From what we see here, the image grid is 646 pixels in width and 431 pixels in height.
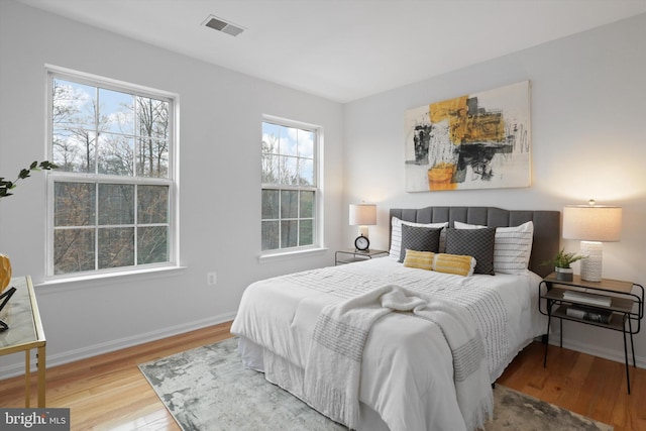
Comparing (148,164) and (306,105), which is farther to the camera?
(306,105)

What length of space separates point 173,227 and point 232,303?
1050 millimetres

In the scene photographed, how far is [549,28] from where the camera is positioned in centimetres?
275

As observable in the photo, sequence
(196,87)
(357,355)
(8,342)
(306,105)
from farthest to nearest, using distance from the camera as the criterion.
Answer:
(306,105) → (196,87) → (357,355) → (8,342)

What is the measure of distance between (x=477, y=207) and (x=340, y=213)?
1.97 metres

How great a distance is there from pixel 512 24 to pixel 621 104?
1079 millimetres

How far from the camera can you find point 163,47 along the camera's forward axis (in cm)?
308

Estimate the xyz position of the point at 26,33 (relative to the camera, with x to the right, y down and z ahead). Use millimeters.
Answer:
(-2179, -1336, 2426)

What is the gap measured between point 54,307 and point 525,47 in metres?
4.61

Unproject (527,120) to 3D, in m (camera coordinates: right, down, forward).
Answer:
(1.91, -0.89, 3.09)

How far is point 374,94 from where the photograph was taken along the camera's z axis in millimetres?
4375

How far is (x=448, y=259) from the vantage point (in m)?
2.86

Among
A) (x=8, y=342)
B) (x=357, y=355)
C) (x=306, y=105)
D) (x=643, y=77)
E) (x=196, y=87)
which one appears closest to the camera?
(x=8, y=342)

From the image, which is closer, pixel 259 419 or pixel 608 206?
pixel 259 419

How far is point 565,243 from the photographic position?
292 cm

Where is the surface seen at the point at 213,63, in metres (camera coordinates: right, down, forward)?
(-1.13, -1.57, 3.41)

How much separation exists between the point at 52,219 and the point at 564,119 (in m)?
4.38

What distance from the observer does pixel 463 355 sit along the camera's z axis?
1.67 metres

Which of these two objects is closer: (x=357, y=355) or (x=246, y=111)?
(x=357, y=355)

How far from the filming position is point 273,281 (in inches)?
99.1

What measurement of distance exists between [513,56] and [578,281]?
2.14 m

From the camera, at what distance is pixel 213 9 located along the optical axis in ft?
8.13

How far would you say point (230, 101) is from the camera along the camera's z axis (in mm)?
3574
